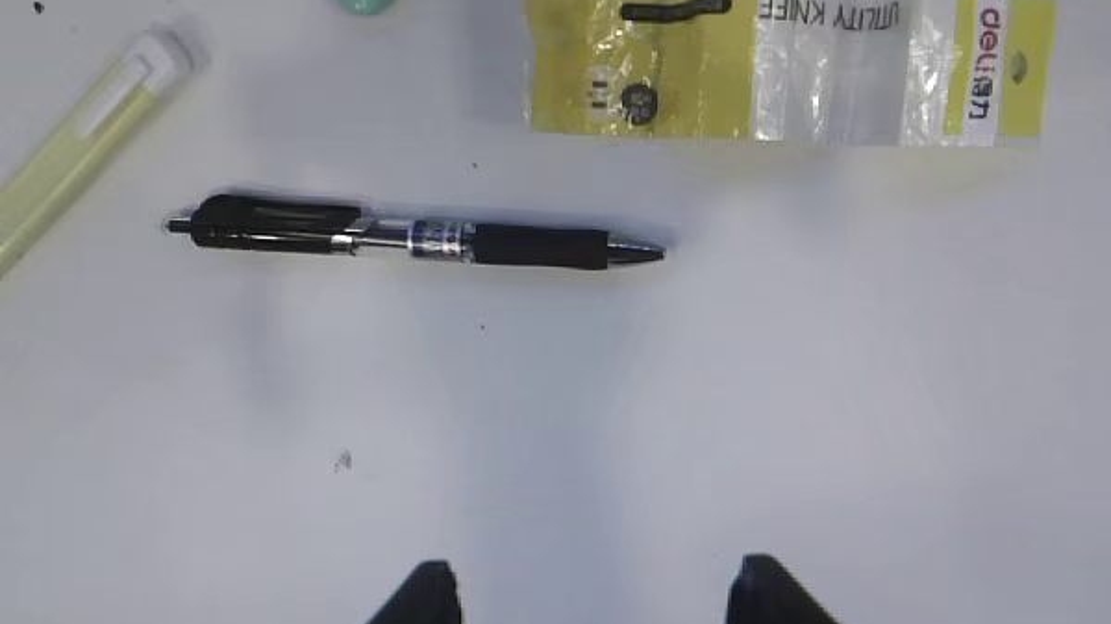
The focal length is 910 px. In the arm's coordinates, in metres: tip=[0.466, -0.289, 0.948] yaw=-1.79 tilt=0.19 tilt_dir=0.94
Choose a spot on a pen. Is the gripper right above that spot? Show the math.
Pen: at (228, 221)
Going straight down, the gripper lands at: (666, 302)
Gap right in the picture ≈ -0.127 m
Gap up in the picture ≈ 0.021 m
Picture right, in the arm's axes = (cos(yaw), sin(yaw)) = (cos(-1.79), sin(-1.79)) = (-0.217, -0.976)
Picture up, in the arm's axes = (-sin(yaw), cos(yaw)) = (0.976, -0.217)
Move = gap right × picture right + gap up × picture up = -0.127 × (-0.217, -0.976) + 0.021 × (0.976, -0.217) = (0.048, 0.119) m
Target = tip + move = (0.466, -0.289) + (0.048, 0.119) = (0.514, -0.170) m
Distance to move = √(0.048² + 0.119²) = 0.128 m
Lined up (within 0.02 m)? 0.128 ≥ 0.02, so no
